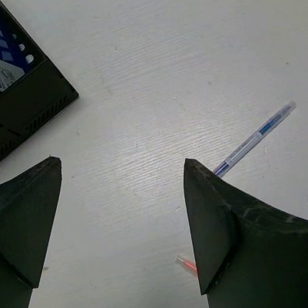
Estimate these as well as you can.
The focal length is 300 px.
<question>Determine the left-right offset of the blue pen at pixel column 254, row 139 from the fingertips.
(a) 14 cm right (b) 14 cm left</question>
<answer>(a) 14 cm right</answer>
